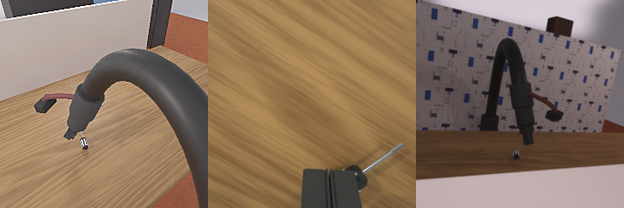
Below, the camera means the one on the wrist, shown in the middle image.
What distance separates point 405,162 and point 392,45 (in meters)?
0.09

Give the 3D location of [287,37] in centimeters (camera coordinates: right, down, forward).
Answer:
(-1.8, -4.9, 14.4)

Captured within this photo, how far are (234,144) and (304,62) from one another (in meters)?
0.09

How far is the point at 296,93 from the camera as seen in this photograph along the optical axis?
0.495 ft

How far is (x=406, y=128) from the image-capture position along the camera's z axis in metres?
0.16

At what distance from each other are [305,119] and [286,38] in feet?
0.20

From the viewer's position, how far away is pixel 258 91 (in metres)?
0.15

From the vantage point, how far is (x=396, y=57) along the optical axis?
0.15 meters

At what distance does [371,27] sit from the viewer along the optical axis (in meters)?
0.14

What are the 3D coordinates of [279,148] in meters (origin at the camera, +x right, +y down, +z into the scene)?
(-0.026, 0.036, 0.158)

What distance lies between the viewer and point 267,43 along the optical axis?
0.473 feet

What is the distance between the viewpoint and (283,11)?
0.462ft

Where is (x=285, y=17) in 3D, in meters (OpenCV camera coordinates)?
(-0.020, -0.062, 0.142)

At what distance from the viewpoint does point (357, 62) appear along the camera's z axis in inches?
5.83

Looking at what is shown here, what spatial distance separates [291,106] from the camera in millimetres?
152

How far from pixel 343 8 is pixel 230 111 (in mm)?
114
